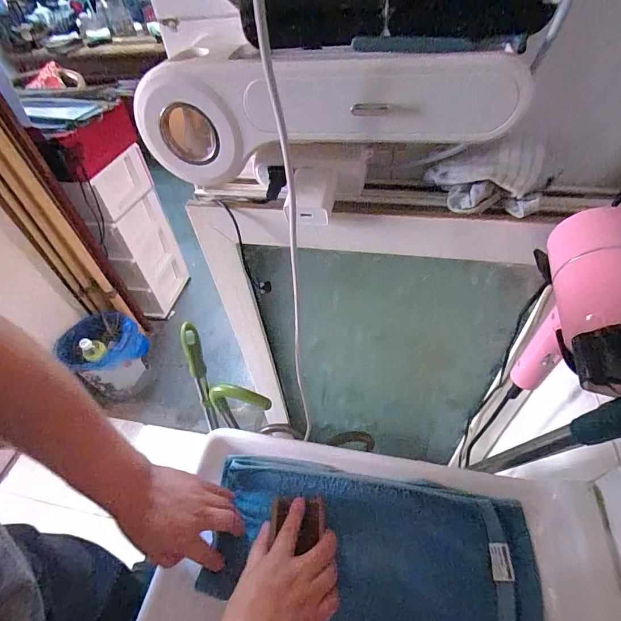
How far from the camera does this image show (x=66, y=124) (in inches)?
41.35

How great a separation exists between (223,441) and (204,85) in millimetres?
414

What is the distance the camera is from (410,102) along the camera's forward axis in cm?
28.2

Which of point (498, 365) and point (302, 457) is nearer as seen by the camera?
point (302, 457)

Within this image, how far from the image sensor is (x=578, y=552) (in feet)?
1.233

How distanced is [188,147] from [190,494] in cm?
36.1

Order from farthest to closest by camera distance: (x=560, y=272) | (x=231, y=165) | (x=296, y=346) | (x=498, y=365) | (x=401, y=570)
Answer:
(x=296, y=346) → (x=498, y=365) → (x=401, y=570) → (x=231, y=165) → (x=560, y=272)

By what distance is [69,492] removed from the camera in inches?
46.74

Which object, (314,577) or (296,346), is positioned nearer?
(314,577)

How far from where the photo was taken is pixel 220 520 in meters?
0.425

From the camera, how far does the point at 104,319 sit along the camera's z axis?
1.340 m

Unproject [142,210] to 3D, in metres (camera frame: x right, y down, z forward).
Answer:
(-0.668, -0.396, 1.462)

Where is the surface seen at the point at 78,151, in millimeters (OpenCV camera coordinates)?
(-692, -472, 1094)

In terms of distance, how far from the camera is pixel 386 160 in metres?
0.406

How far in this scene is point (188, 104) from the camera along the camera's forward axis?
31.4 centimetres

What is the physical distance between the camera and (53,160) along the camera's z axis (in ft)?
3.583

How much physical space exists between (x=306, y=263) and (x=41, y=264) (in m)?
1.143

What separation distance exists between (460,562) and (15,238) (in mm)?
1404

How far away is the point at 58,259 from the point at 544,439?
4.531ft

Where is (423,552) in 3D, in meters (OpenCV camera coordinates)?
(0.132, 0.281, 0.427)

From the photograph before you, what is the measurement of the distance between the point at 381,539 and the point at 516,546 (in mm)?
147

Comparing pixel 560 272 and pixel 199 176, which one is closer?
pixel 560 272

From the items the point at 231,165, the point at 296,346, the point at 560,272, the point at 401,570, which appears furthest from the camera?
the point at 296,346
